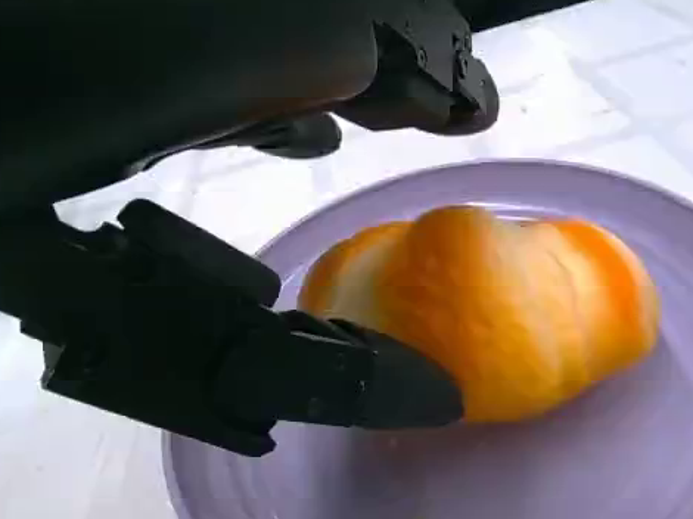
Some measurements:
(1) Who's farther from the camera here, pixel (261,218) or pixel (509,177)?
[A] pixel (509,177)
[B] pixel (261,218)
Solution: B
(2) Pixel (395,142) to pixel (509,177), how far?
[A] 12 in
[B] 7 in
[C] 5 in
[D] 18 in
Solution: C
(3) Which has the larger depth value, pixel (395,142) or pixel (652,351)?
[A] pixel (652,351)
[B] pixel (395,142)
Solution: B
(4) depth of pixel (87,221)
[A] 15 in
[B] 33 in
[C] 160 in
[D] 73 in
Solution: A
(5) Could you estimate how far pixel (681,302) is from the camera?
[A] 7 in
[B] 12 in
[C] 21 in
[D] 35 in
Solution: A
